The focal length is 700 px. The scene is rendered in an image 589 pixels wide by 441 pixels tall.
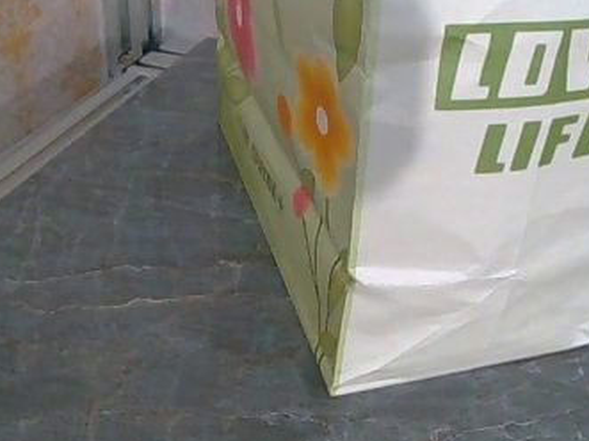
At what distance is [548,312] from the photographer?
25.3 centimetres

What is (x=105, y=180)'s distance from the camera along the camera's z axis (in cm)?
35.3

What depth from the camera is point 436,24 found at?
0.568ft

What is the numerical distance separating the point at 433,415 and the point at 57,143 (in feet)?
0.838

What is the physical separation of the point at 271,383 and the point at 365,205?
86 mm

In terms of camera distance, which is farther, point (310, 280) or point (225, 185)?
point (225, 185)

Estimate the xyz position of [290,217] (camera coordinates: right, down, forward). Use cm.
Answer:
(-0.1, -0.1, 27.2)

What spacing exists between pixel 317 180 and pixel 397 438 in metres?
0.090

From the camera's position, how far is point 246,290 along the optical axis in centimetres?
29.2

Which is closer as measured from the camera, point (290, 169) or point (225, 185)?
point (290, 169)

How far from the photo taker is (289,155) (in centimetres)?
26.0

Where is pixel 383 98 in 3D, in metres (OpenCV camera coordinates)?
(0.023, -0.032, 0.181)

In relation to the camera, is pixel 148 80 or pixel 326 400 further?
pixel 148 80

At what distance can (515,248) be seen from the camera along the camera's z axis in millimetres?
222

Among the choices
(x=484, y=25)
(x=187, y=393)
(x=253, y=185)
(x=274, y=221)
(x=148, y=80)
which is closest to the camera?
(x=484, y=25)

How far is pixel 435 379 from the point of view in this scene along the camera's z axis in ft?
0.849

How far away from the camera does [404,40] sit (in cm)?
17.4

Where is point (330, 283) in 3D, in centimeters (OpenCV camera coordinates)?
(1.2, 2.1, 23.3)

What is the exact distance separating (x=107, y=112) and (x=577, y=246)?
285 millimetres

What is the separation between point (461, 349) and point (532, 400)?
32 millimetres

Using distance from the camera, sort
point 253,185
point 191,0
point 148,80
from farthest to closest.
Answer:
point 191,0, point 148,80, point 253,185

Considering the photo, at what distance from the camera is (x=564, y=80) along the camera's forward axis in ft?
0.625

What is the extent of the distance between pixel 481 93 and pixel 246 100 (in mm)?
151
